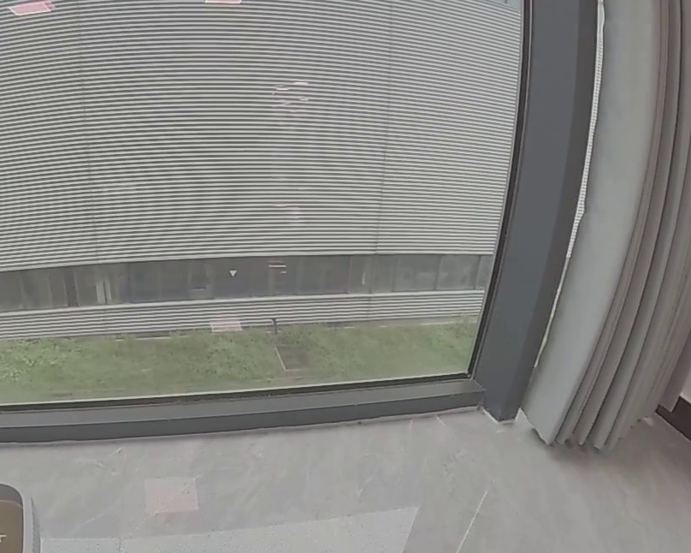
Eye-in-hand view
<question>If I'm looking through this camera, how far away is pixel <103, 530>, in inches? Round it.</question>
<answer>Around 25 in</answer>
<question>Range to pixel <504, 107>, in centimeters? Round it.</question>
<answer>Around 112 cm</answer>
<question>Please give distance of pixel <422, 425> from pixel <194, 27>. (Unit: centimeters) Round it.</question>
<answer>Around 104 cm</answer>
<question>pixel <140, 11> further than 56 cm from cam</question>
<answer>Yes</answer>
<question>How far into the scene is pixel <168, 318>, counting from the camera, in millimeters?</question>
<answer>Around 938 mm</answer>
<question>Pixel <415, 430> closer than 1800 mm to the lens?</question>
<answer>Yes</answer>
